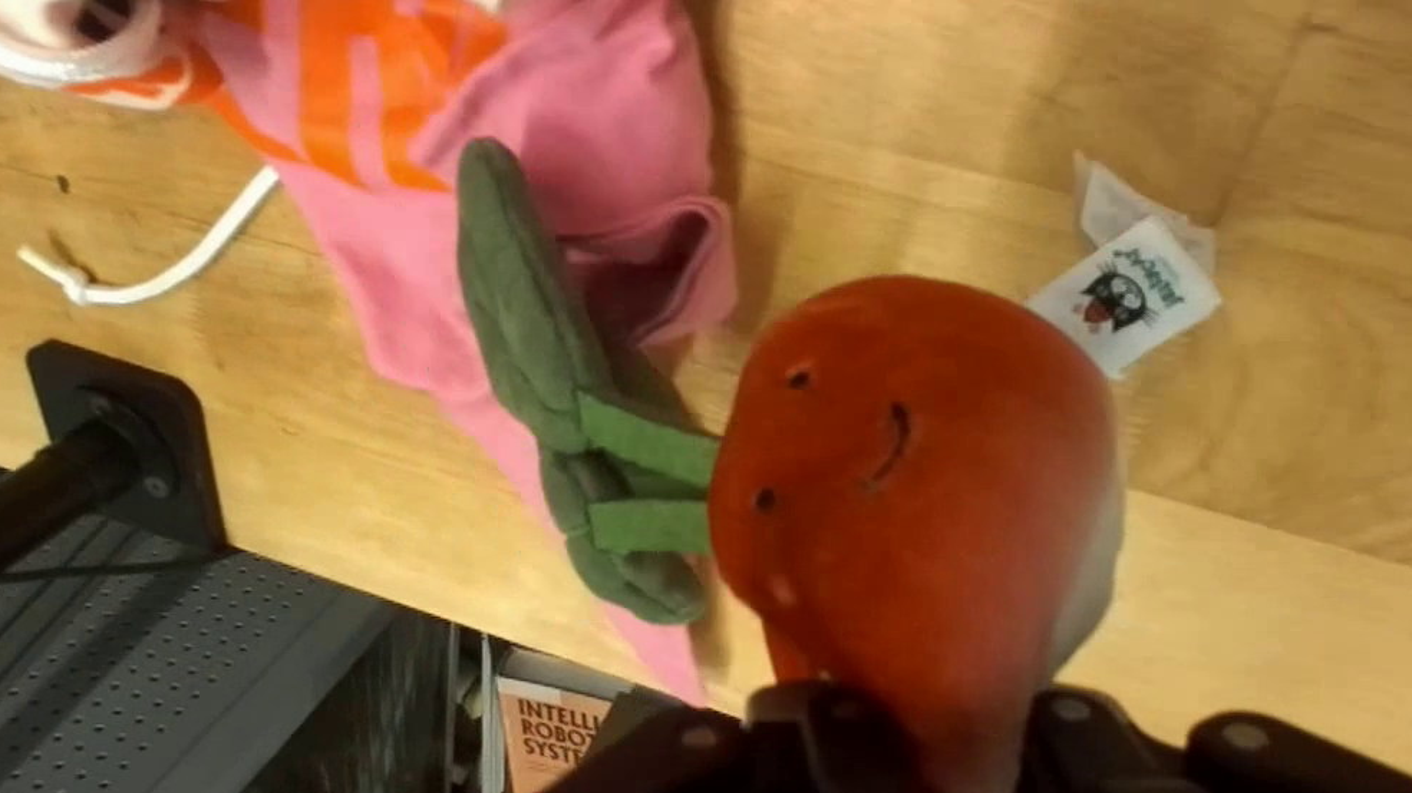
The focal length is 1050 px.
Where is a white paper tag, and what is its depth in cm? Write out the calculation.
Position in the image: (1135, 296)
Endpoints: (1093, 254), (1157, 346)
Size in pixels = sqrt((1157 - 1093)**2 + (346 - 254)**2) = 112 px
Actual size ~ 3.0 cm
Distance from the camera = focal length * actual size / size in pixels = 1050 * 3.0 / 112 = 28.1 cm
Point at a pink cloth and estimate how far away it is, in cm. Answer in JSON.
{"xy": [586, 95], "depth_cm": 25.0}
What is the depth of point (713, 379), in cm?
33.0
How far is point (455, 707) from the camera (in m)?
1.775
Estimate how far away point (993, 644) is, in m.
0.125
